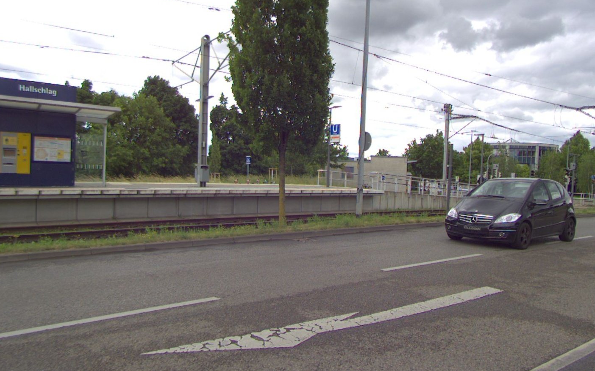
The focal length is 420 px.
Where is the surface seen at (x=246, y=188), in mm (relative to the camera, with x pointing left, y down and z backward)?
(2069, 95, -16699)

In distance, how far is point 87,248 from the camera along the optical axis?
7.31 m

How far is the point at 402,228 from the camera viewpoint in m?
12.1

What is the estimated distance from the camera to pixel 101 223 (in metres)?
12.4

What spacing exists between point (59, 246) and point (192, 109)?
1476 inches

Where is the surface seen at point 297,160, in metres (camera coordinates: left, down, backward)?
(0.11, -2.86, -50.73)

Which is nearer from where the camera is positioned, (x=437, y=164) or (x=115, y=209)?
(x=115, y=209)

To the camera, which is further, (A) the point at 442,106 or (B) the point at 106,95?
(A) the point at 442,106

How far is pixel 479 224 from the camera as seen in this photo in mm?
10527

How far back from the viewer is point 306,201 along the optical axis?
19.7m

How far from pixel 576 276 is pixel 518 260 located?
1.16m

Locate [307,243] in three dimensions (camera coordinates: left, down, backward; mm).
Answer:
(-199, 1216, -9207)

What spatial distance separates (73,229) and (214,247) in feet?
16.5

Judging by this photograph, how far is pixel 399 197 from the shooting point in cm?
2387

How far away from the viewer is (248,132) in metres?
12.2

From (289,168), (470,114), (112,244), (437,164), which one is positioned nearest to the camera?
(112,244)

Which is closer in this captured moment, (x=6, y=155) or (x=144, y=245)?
(x=144, y=245)

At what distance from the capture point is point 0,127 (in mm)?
13288

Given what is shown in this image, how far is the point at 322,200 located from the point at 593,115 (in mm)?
24152

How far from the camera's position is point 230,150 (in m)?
46.4

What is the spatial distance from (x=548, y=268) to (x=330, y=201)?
13.4 m

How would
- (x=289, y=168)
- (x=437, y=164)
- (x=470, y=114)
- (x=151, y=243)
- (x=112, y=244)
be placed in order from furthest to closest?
1. (x=437, y=164)
2. (x=289, y=168)
3. (x=470, y=114)
4. (x=151, y=243)
5. (x=112, y=244)

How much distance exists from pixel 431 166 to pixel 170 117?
30.6m
